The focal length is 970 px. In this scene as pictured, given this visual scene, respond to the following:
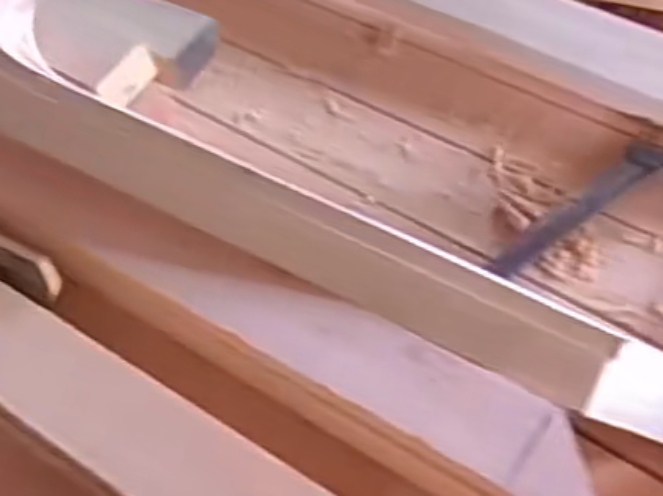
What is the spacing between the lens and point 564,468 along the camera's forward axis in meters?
0.488

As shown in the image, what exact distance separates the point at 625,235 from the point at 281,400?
0.269 meters

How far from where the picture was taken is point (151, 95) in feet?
2.474

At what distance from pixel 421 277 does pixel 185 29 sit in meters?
0.329

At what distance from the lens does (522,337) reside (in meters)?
0.532

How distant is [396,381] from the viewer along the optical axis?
534mm

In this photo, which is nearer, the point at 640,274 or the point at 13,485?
the point at 13,485

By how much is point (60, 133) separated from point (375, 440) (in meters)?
0.307

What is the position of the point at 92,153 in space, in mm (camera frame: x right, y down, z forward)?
(-161, -64, 652)

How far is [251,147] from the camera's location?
74.3cm

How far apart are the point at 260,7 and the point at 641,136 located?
13.77 inches

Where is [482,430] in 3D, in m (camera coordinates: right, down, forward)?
(0.078, 0.094, 0.506)

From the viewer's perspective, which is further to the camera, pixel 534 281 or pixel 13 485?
pixel 534 281

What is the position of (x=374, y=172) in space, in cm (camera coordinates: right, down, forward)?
(3.1, -5.6, 70.9)

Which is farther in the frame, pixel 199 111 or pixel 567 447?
pixel 199 111

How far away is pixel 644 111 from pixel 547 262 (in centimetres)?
16.0

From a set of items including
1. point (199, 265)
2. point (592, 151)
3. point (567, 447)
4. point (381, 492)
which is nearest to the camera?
point (567, 447)

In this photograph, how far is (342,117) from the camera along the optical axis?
2.471 feet

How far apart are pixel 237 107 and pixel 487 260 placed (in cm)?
24.4

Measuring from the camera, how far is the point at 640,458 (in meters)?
0.565

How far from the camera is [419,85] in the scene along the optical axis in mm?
765

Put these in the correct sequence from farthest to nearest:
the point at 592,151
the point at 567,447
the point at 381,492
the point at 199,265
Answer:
the point at 592,151
the point at 199,265
the point at 381,492
the point at 567,447

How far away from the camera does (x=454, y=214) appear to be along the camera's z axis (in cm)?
67.8
